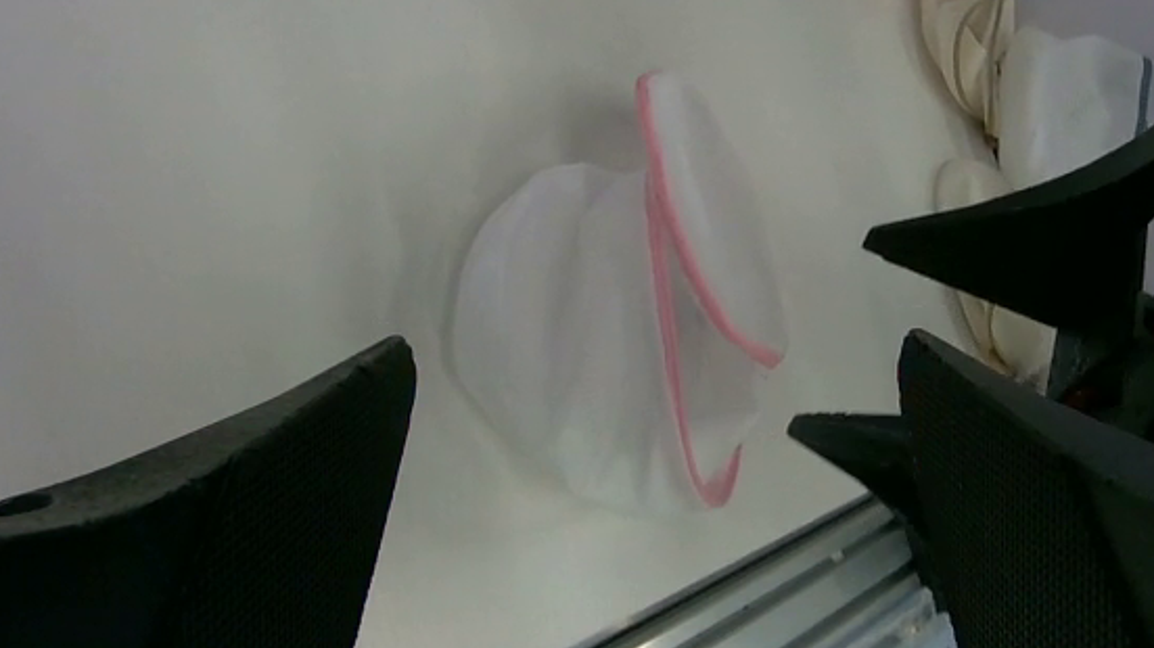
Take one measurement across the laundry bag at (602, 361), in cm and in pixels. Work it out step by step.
True size: about 16.5 cm
Edge pixels: (513, 443), (757, 221)
Size in the image = sqrt((757 - 513)^2 + (443 - 221)^2) = 330 px
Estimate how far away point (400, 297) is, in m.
0.374
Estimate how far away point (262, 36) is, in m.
0.364
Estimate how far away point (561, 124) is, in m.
0.464
